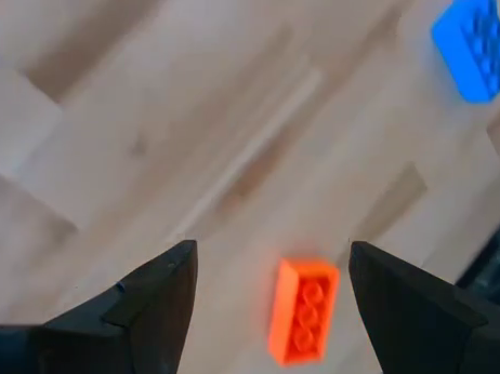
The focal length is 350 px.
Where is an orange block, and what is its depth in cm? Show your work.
Position in the image: (303, 309)
Edge pixels: (296, 363), (309, 259)
Size in the image = √((309 − 296)² + (363 − 259)²) = 105 px
Real size ≈ 7.1 cm
Depth = focal length × real size / size in the image = 350 × 7.1 / 105 = 23.7 cm
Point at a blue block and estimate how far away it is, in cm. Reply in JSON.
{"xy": [476, 48], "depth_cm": 22.6}
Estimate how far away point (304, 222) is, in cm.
23.7
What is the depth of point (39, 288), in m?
0.181
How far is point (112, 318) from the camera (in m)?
0.061
